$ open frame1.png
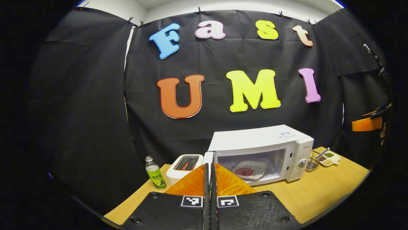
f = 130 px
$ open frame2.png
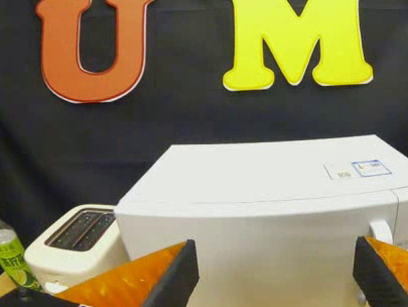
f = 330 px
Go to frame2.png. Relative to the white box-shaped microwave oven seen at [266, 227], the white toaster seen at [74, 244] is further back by 0.091 m.
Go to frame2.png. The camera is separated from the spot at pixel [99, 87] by 0.681 m.
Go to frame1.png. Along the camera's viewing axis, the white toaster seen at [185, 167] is 0.422 m out.
